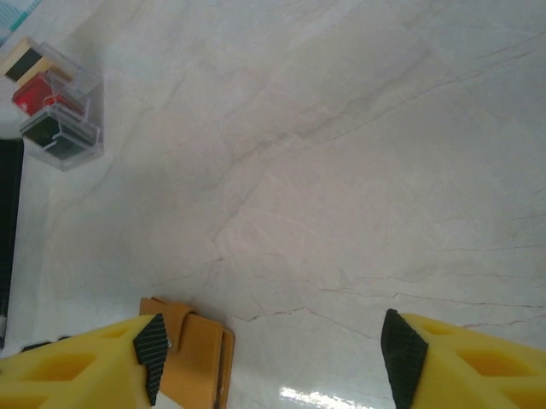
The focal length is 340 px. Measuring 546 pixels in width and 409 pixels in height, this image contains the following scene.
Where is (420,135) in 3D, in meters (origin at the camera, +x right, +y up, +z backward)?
(0.085, 0.040, -0.187)

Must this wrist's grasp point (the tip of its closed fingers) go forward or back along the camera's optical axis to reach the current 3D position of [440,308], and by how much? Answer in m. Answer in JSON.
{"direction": "forward", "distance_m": 0.083}

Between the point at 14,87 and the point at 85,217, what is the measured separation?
377 millimetres

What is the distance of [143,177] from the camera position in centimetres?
34.4

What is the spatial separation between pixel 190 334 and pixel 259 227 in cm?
10.4

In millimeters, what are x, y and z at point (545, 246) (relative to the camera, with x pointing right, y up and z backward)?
(127, -19, -152)

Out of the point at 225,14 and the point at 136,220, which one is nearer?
the point at 225,14

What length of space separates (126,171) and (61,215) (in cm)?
16.5

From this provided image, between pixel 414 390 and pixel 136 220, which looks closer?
pixel 414 390

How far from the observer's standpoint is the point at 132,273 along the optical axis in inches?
13.65

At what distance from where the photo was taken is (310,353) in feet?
0.72

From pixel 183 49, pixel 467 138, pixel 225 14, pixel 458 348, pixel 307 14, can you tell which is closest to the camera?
pixel 458 348

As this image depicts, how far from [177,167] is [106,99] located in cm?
16.9

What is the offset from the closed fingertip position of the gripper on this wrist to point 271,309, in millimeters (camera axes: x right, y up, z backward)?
(0, -40, -148)

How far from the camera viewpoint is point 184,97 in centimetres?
31.3

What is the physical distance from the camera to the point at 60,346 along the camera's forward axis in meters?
0.07

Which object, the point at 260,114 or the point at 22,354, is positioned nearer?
the point at 22,354

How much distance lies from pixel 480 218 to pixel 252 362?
181 mm

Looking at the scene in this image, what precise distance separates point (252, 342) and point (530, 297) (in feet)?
0.57

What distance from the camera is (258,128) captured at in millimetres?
258

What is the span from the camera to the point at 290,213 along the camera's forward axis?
0.773 feet

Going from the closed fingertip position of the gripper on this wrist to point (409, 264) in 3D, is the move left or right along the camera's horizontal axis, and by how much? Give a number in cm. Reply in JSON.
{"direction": "right", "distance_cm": 7.7}

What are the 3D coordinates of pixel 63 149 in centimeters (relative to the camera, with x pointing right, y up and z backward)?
(-24.4, 6.7, -39.5)

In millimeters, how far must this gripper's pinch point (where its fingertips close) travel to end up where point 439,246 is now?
125

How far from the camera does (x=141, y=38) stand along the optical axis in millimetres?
365

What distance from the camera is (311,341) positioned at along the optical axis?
22.0 cm

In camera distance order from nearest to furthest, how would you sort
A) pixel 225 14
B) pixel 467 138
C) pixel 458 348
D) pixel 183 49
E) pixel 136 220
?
pixel 458 348, pixel 467 138, pixel 225 14, pixel 183 49, pixel 136 220
